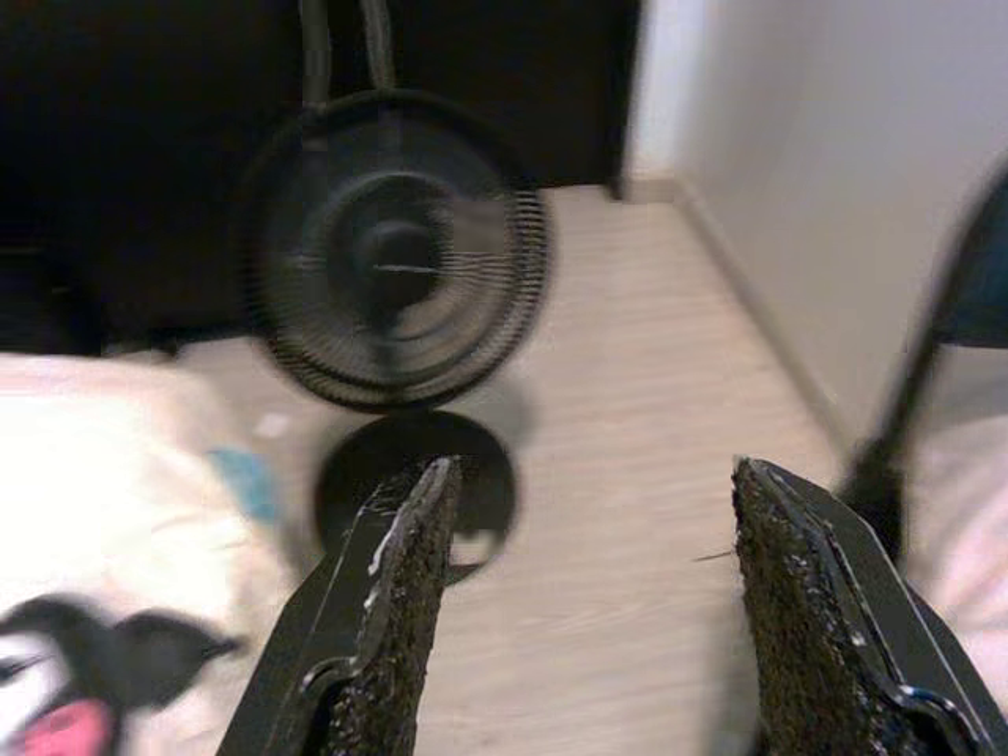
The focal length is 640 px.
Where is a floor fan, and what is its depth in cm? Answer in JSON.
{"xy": [389, 221], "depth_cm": 63.1}
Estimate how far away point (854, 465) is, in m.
0.507
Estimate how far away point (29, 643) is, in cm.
37.0
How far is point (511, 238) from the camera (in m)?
0.687
